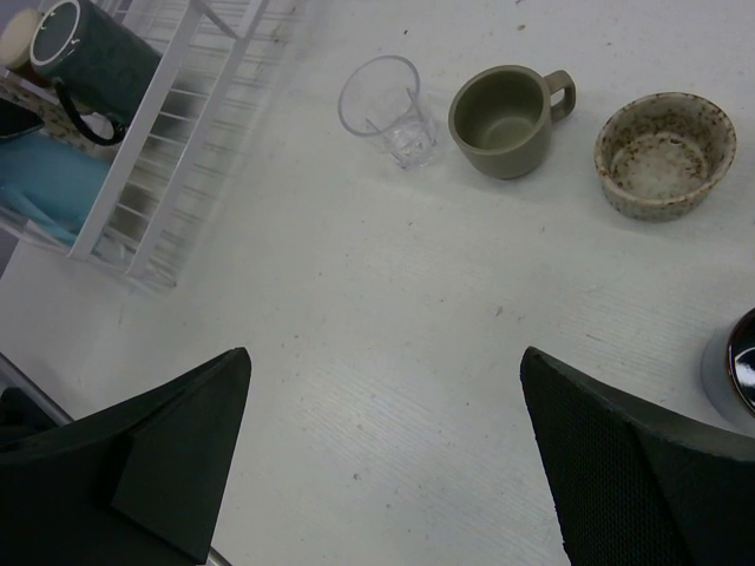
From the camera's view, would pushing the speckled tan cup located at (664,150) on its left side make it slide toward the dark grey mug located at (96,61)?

no

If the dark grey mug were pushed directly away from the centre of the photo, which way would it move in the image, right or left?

left

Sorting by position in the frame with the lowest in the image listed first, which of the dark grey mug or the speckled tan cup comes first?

the speckled tan cup

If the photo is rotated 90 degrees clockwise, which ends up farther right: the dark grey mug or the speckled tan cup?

the dark grey mug

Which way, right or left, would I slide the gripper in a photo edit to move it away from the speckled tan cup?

left

